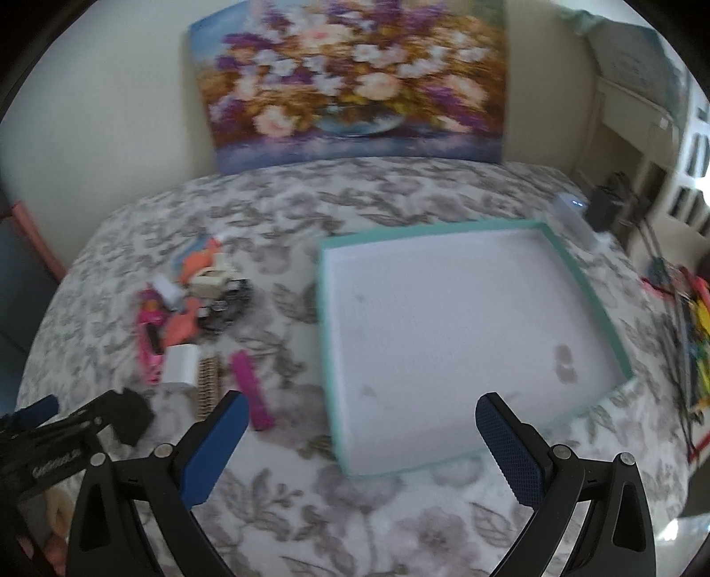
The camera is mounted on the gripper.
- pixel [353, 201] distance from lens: 37 cm
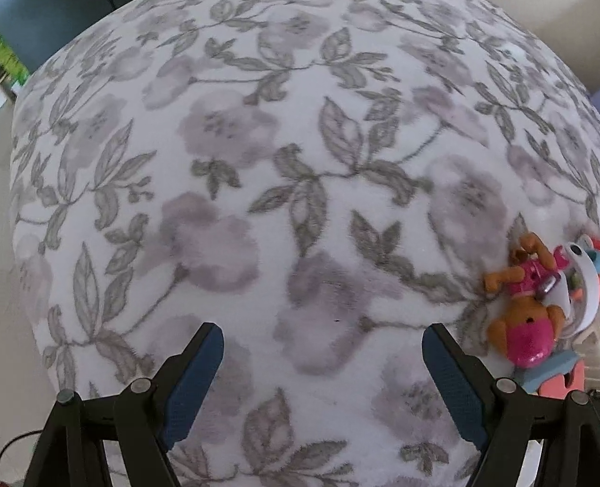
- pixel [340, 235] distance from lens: 16 cm
